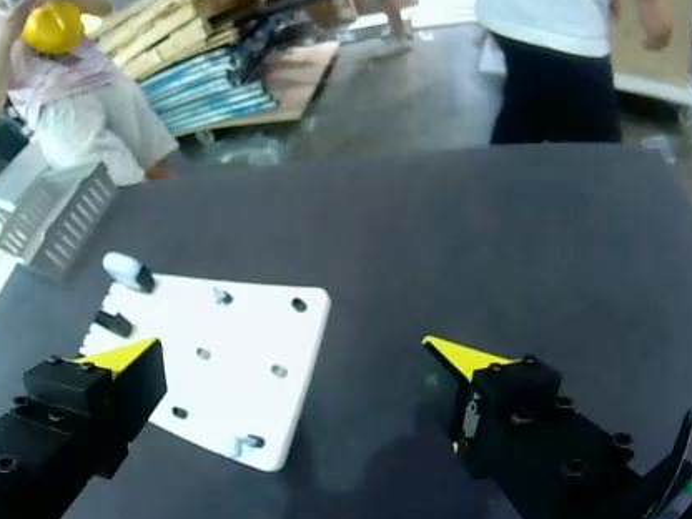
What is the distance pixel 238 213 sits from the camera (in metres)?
0.407

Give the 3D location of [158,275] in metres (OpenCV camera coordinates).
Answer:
(-0.219, 0.023, 0.376)

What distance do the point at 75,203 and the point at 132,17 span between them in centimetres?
175.3

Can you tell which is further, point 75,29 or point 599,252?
point 75,29

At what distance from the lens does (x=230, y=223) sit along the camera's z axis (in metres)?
0.401

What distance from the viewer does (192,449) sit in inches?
9.83

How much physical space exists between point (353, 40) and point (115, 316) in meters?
2.666

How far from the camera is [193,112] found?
1776 mm

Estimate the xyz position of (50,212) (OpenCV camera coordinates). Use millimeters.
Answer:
(-716, -96, 633)

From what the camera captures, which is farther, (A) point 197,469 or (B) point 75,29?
(B) point 75,29

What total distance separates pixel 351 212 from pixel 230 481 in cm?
27.7

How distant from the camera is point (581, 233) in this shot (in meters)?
0.261

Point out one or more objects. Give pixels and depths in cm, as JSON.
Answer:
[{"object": "board", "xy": [278, 325], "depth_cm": 29.5}]

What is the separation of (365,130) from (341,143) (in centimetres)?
13.3

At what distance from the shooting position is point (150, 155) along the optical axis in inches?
39.29

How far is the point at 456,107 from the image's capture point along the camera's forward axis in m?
1.494

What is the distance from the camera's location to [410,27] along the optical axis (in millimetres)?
2175

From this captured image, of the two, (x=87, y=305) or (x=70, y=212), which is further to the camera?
(x=70, y=212)
